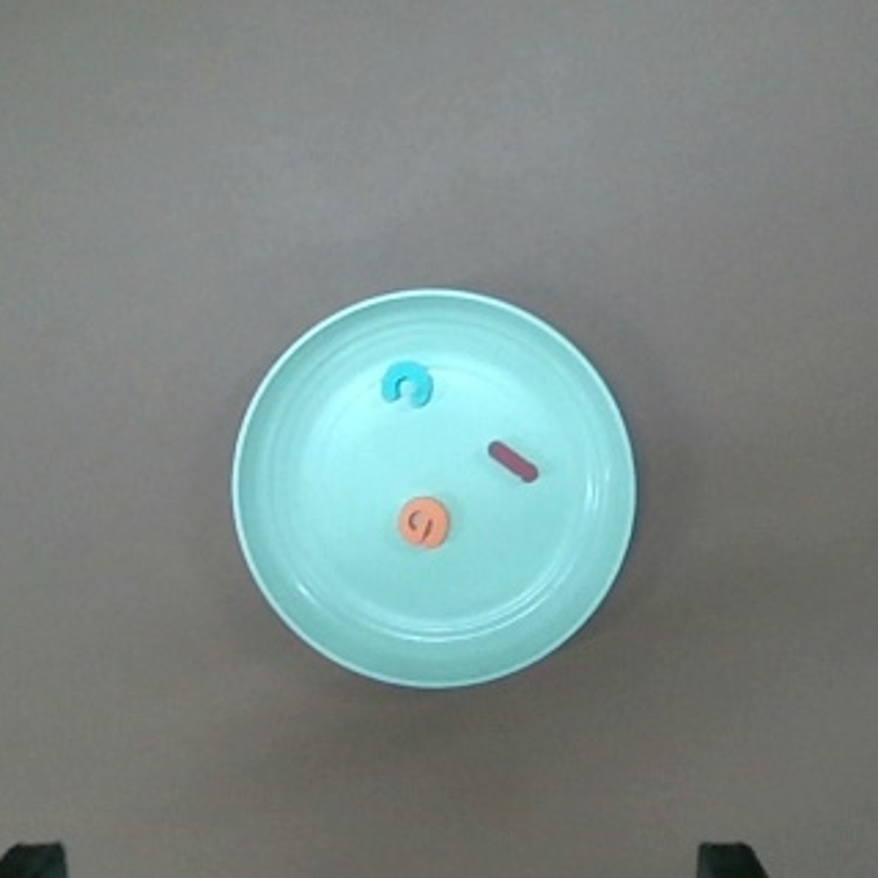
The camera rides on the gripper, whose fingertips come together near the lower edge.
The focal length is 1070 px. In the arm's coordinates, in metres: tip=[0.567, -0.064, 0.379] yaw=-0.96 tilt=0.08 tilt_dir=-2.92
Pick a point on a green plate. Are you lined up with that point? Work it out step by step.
Green plate: pixel (308, 577)
Spot straight below the gripper: (455, 469)
Offset right in the picture: about -0.075 m
Offset up in the picture: about -0.053 m
Picture right, in the arm's axes = (cos(yaw), sin(yaw)) = (cos(-0.96), sin(-0.96)) = (0.574, -0.819)
Picture up, in the arm's axes = (-sin(yaw), cos(yaw)) = (0.819, 0.574)
Move = offset right * picture right + offset up * picture up = -0.075 * (0.574, -0.819) + (-0.053) * (0.819, 0.574) = (-0.086, 0.031) m
Target = tip + move = (0.567, -0.064) + (-0.086, 0.031) = (0.481, -0.033) m
Distance to move = sqrt((-0.086)^2 + 0.031^2) = 0.091 m
Lined up (within 0.02 m)? 0.091 >= 0.02, so no
